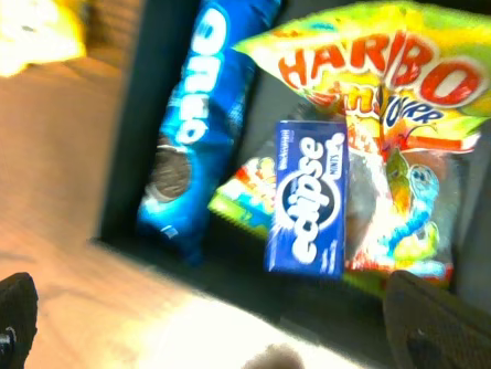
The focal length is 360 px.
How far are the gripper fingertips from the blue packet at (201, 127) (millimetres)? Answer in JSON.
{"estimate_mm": 133}
